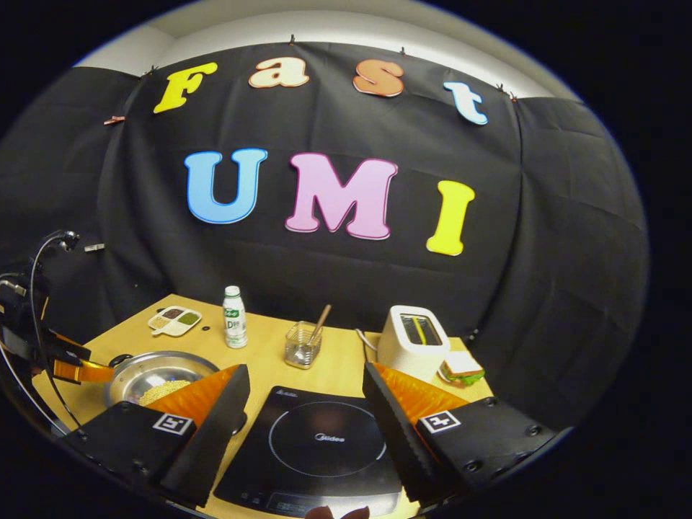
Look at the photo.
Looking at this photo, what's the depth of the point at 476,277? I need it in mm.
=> That's 921 millimeters.
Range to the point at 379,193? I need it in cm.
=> It's roughly 82.8 centimeters from the lens.
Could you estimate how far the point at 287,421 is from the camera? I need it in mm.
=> Approximately 319 millimeters.
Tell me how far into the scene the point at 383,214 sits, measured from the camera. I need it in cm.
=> The point at 383,214 sits about 84.7 centimeters away.
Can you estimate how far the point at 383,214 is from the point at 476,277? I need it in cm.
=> 52.7 centimeters
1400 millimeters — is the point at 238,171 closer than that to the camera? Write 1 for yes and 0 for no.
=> 1
